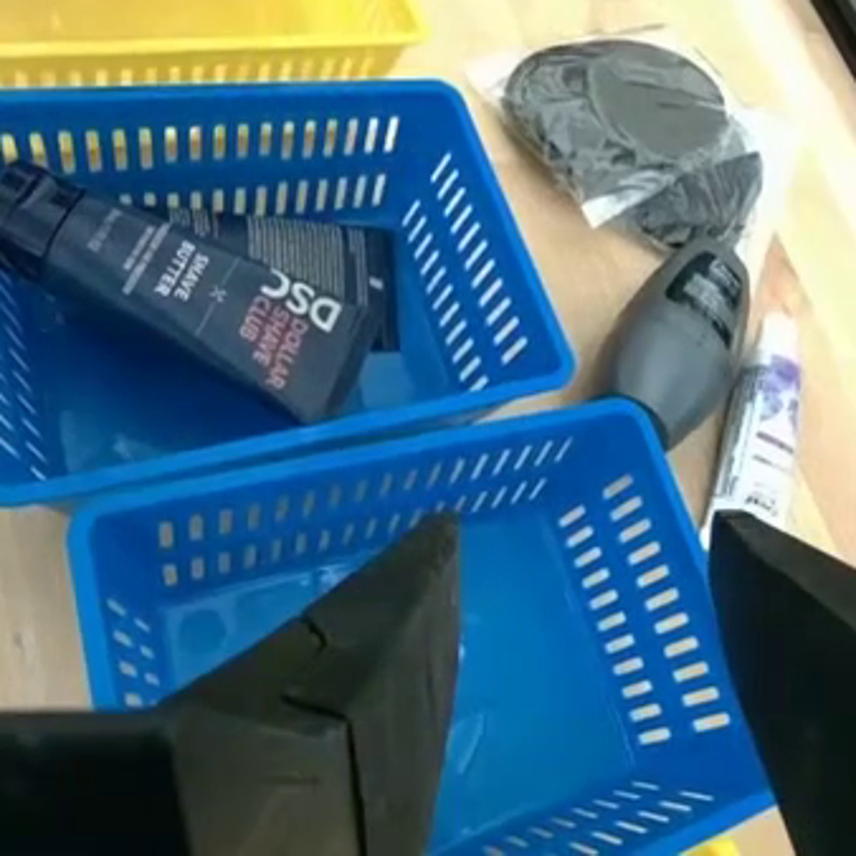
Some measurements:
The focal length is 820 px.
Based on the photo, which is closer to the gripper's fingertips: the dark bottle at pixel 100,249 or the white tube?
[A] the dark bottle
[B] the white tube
[A] the dark bottle
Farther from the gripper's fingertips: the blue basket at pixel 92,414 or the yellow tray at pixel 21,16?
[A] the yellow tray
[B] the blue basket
[A] the yellow tray
